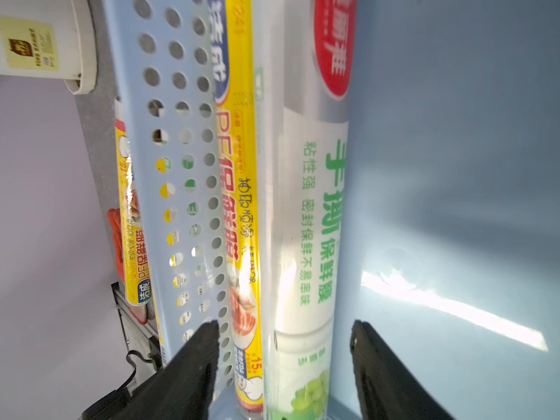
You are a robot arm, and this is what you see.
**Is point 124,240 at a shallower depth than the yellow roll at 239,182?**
Nope

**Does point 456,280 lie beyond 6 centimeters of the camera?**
Yep

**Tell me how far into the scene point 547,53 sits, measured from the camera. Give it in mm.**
80 millimeters

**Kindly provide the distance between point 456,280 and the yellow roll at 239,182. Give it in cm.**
12.3 centimeters

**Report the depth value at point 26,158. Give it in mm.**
436 millimeters

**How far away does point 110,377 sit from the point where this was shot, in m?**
0.672 meters

